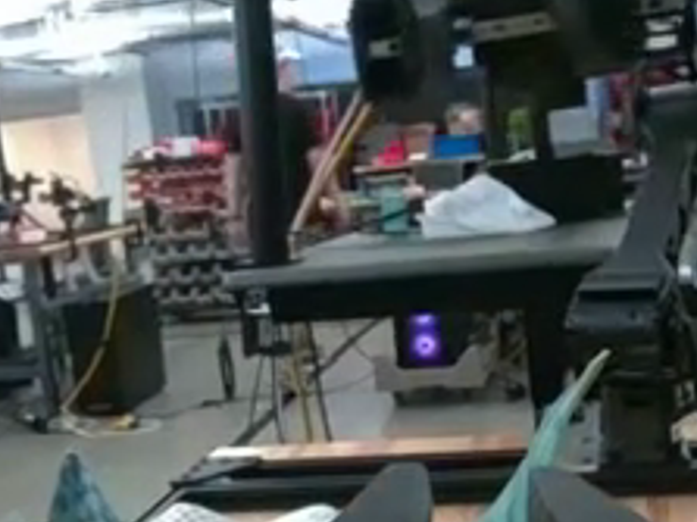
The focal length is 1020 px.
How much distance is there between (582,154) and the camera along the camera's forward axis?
4.049 ft

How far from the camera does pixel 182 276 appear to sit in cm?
403.9

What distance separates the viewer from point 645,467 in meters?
0.681

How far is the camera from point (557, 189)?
1244mm

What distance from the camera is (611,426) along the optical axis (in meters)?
0.703

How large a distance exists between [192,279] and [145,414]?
55.6cm

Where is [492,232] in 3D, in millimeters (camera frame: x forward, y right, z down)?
(1220, 174, -33)

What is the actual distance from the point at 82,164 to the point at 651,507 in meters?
4.751

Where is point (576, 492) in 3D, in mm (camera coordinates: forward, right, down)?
(94, 22, 22)

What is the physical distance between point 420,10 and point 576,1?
0.088 meters

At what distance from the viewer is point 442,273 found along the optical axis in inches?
41.93

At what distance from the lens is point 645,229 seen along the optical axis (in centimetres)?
72.9

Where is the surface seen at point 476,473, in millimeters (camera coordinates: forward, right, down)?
(719, 93, 154)

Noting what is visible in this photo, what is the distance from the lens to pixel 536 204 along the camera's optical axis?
125.3cm

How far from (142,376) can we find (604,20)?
3.603 metres

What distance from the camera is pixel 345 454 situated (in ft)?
2.636

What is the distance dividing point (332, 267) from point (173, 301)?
3.051 meters
